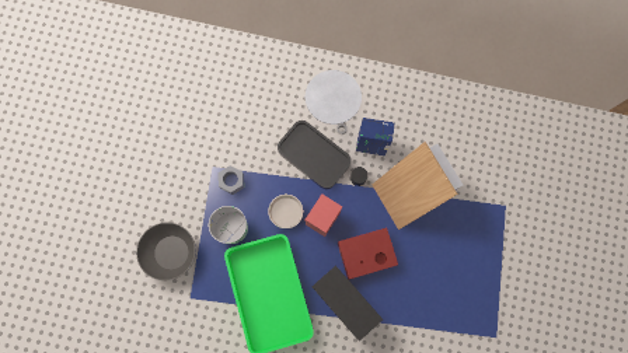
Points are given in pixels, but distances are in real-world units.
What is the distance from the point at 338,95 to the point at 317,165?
129 millimeters
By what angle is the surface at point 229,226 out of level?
0°
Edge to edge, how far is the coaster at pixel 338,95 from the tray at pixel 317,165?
18 millimeters
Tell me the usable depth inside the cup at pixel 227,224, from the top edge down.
37 millimeters
